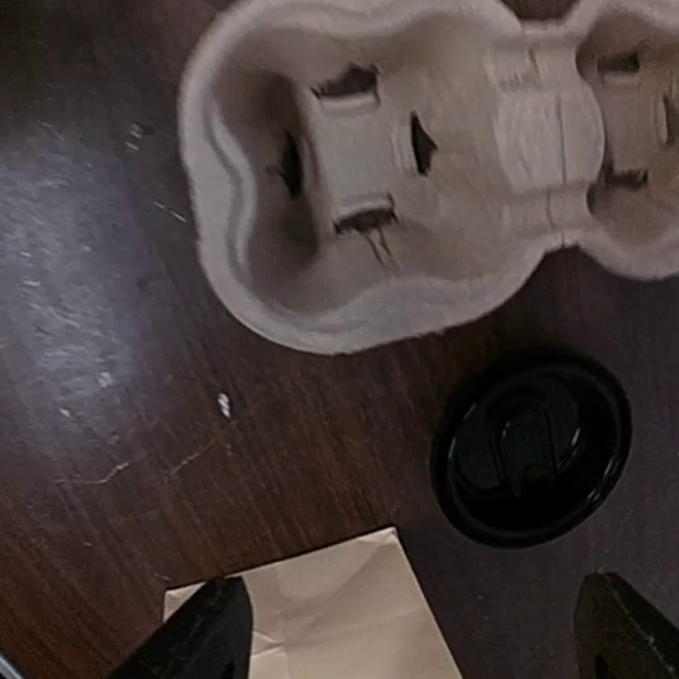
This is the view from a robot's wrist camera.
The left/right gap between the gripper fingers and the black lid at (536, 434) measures 5.5 cm to the right.
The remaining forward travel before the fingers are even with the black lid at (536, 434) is 13.5 cm.
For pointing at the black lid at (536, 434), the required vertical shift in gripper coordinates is down.
